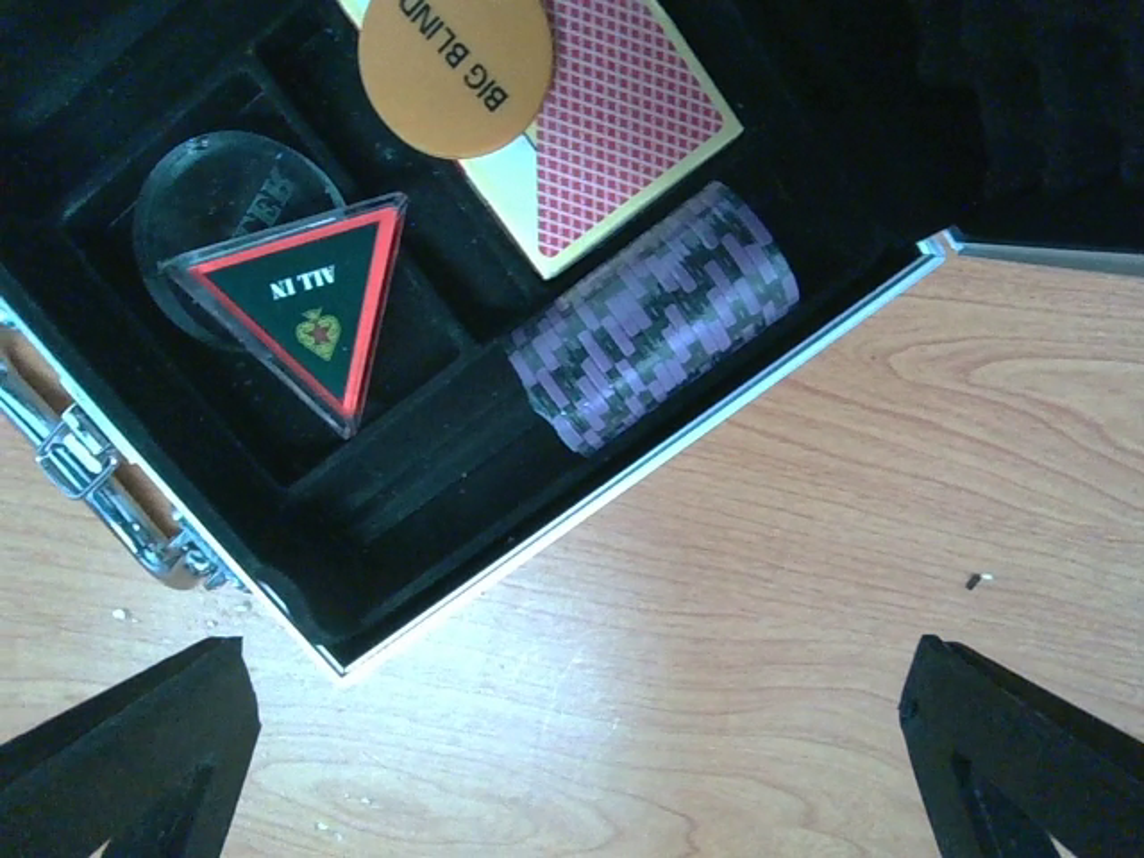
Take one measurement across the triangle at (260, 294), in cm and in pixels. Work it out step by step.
Actual size ≈ 5.7 cm
Edge pixels: (185, 279), (379, 319)
Apparent size = sqrt((379 - 185)^2 + (319 - 279)^2) = 198 px
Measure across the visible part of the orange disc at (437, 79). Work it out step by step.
Actual size ≈ 4.7 cm
Edge pixels: (363, 79), (549, 79)
Apparent size = 549 - 363 = 186 px
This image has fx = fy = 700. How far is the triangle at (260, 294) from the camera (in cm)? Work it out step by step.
Distance = focal length * actual size / apparent size = 700 * 5.7 / 198 = 20.2 cm
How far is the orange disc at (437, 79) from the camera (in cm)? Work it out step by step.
Distance = focal length * actual size / apparent size = 700 * 4.7 / 186 = 17.7 cm
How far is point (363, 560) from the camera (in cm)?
22.4
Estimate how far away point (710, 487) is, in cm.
22.7
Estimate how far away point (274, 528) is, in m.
0.20
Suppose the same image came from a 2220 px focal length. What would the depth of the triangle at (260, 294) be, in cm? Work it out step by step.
Distance = focal length * actual size / apparent size = 2220 * 5.7 / 198 = 63.9 cm
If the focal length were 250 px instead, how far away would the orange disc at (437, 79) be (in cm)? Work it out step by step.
Distance = focal length * actual size / apparent size = 250 * 4.7 / 186 = 6.3 cm
